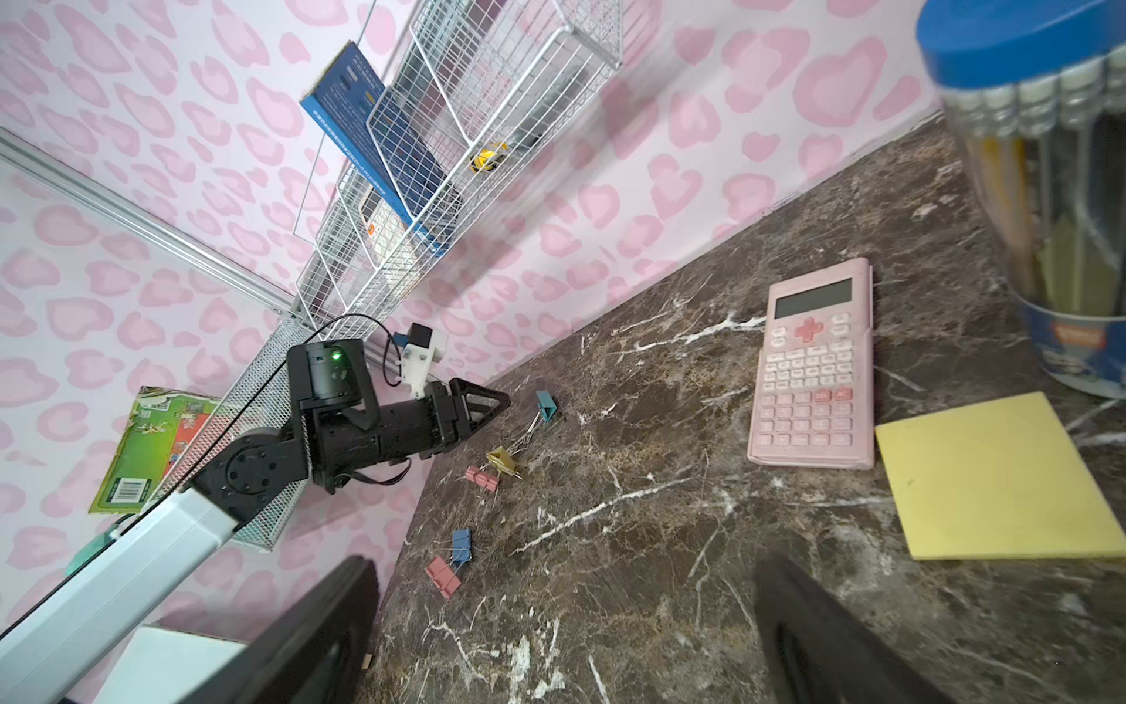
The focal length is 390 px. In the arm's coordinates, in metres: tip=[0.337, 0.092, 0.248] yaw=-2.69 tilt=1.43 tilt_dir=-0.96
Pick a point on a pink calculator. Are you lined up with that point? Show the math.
Pink calculator: at (811, 419)
Spot straight below the gripper: below the image
Error right in the image ≈ 0.038 m
Error up in the image ≈ 0.157 m
Image right, in the arm's axes = (cos(yaw), sin(yaw)) = (cos(-2.69), sin(-2.69)) = (-0.900, -0.436)
Image up, in the arm's axes = (-sin(yaw), cos(yaw)) = (0.436, -0.900)
Move = error right × image right + error up × image up = 0.038 × (-0.900, -0.436) + 0.157 × (0.436, -0.900) = (0.034, -0.158) m
New position = tip + move = (0.337, 0.092) + (0.034, -0.158) = (0.371, -0.066) m
Length of the move = √(0.034² + (-0.158)²) = 0.162 m
Lined up (within 0.02 m)? 0.162 ≥ 0.02, so no
